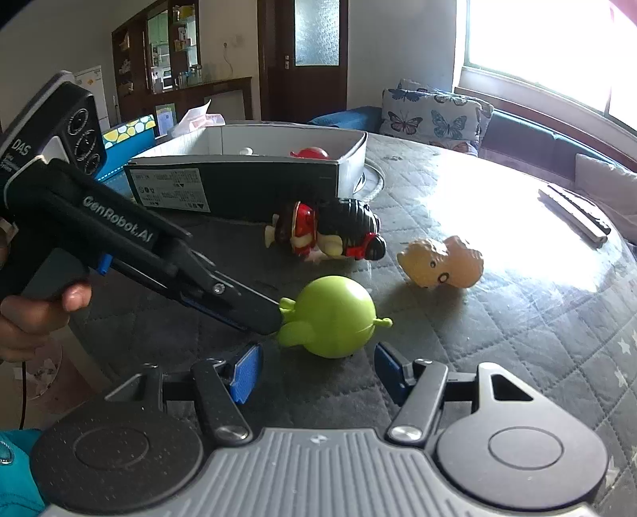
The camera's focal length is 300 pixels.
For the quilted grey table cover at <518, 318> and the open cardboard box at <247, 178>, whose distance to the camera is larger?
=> open cardboard box
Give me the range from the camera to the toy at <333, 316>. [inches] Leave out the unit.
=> 6.2
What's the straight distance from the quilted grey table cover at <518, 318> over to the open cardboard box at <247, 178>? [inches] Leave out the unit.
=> 11.1
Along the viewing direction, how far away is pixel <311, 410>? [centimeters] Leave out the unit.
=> 15.8
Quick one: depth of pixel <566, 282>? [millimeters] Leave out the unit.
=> 240
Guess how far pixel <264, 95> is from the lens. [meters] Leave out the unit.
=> 2.309
